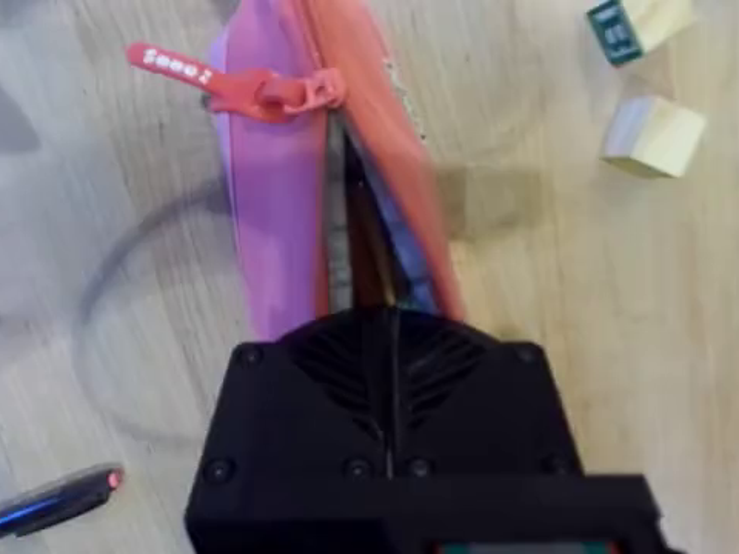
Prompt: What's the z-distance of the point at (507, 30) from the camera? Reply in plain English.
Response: It's 26.8 cm away.

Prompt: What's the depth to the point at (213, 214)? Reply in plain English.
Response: About 27.0 cm.

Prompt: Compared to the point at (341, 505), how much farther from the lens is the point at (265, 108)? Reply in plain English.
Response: That's about 6.1 cm.

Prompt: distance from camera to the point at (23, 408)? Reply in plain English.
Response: Somewhere near 27.9 cm.

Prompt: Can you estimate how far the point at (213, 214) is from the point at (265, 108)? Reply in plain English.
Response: They're about 10.6 cm apart.

